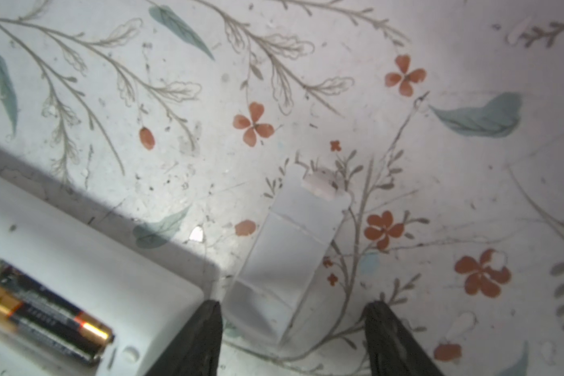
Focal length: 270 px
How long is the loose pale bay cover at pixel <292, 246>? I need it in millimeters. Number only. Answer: 66
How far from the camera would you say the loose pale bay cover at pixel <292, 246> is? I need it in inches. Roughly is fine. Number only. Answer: 4
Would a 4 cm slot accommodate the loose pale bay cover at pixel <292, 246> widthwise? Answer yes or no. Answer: yes
